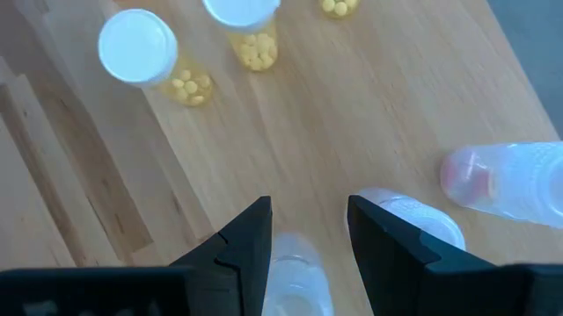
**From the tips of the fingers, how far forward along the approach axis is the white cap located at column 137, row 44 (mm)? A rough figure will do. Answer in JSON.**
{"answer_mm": 11}

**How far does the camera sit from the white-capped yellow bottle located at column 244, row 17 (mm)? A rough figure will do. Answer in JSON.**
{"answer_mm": 98}

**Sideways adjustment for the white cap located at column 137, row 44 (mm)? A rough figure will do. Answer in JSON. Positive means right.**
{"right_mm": -63}

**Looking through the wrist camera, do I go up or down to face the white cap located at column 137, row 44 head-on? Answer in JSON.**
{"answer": "up"}

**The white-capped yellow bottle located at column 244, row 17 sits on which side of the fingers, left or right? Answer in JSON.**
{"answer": "left"}

